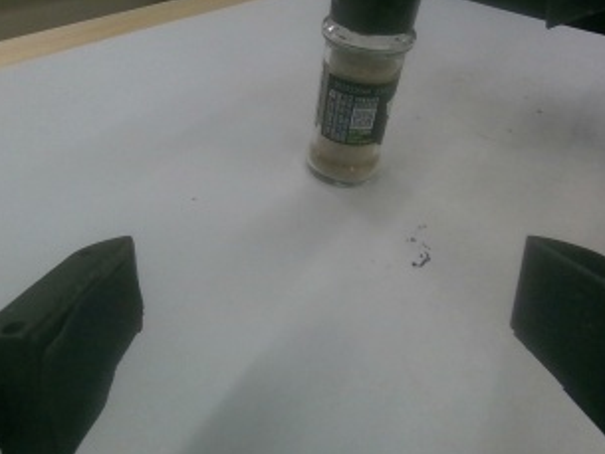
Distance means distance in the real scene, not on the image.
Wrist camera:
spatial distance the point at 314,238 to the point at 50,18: 58.7 in
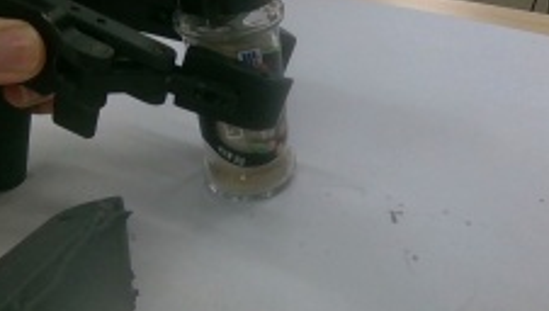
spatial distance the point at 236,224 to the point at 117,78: 3.0 in
